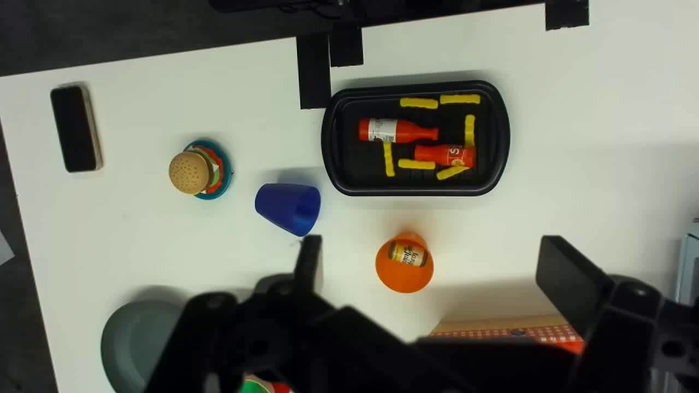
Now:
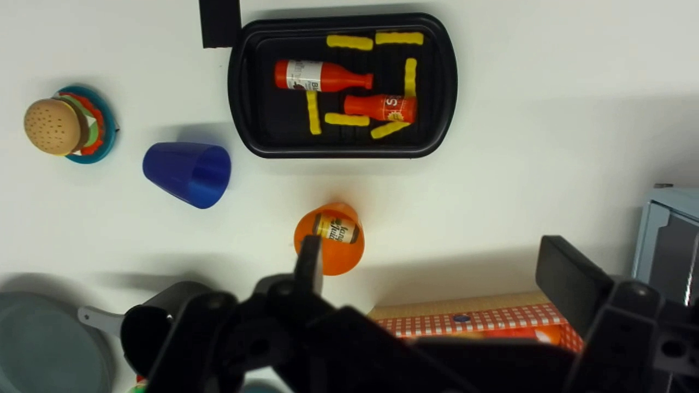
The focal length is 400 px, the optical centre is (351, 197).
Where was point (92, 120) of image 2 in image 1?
[215, 167]
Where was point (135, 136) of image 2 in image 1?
[245, 178]
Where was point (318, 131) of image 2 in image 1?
[392, 173]
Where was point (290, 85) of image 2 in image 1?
[371, 138]
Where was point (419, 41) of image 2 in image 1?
[477, 101]
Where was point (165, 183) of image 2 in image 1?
[273, 217]
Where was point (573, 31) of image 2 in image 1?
[610, 90]
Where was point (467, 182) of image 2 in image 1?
[520, 215]
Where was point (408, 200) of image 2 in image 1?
[468, 230]
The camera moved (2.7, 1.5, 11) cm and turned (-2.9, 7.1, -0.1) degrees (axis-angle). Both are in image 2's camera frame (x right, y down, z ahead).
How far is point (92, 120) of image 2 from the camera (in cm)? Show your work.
Match in image 1: (215, 167)
Lens distortion: small
Without the rotation = (215, 167) rotated by (2.9, -7.1, 0.1) degrees = (156, 144)
Disparity in x = 156 - 92 = 64 px
Pixels from centre = 156 - 351 = -195 px
Depth = (focal length × move right - pixels from centre × move ahead) / disparity = (400 × 2.7 - (-195) × 11) / 64 = (1080 - (-2145)) / 64 = 3225 / 64 = 50.4 cm
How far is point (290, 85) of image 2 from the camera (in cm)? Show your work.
Match in image 1: (371, 138)
Lens distortion: small
Without the rotation = (371, 138) rotated by (2.9, -7.1, 0.1) degrees = (321, 117)
Disparity in y = 117 - 85 = 32 px
Pixels from centre = 117 - 197 = -80 px
Depth = (focal length × move down - pixels from centre × move ahead) / disparity = (400 × 1.5 - (-80) × 11) / 32 = (600 - (-880)) / 32 = 1480 / 32 = 46.2 cm
